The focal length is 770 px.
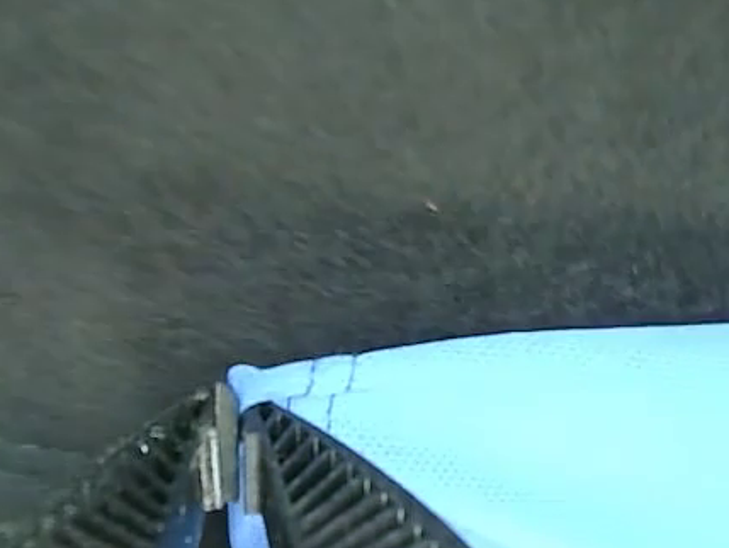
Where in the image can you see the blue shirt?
(593, 482)

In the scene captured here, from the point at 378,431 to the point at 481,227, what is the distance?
0.045 m

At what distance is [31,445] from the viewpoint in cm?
15.5

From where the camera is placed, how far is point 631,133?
149 millimetres

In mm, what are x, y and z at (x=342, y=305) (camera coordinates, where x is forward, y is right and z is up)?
(152, -4, -6)

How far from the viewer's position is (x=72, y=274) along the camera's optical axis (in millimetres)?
147

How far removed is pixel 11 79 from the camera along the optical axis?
0.139m

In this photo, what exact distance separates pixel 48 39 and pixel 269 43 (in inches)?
1.57

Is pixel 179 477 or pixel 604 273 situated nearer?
pixel 179 477

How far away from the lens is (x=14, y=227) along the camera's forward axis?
14.5cm

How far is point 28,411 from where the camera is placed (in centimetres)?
15.4

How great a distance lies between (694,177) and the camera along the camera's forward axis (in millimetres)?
155

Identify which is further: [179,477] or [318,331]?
[318,331]

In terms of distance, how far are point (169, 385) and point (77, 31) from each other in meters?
0.070

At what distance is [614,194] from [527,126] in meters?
0.022

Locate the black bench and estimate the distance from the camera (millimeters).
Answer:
(288, 125), 143 millimeters

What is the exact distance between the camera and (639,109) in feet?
0.483

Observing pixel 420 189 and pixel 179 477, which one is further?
pixel 420 189

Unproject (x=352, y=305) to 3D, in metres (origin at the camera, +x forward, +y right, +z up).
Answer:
(0.153, -0.002, -0.006)
